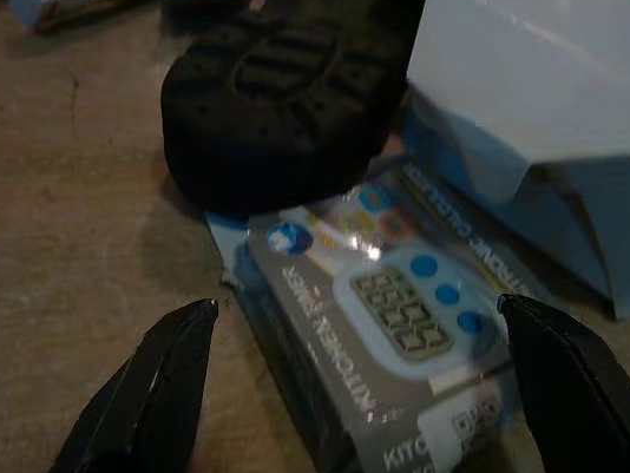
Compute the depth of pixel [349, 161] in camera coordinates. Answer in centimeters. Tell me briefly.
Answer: Pixel [349, 161] lies at roughly 15.1 cm from the camera.
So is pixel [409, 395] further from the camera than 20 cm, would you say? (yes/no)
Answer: No.
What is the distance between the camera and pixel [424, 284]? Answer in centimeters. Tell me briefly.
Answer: The camera sees pixel [424, 284] at a depth of 12.1 cm.
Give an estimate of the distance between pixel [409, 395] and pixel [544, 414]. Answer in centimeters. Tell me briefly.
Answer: The distance of pixel [409, 395] from pixel [544, 414] is about 2.6 cm.
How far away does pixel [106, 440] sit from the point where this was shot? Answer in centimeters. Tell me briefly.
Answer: Measured from the camera, pixel [106, 440] is 6.5 cm away.
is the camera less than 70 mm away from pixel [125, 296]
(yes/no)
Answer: No.
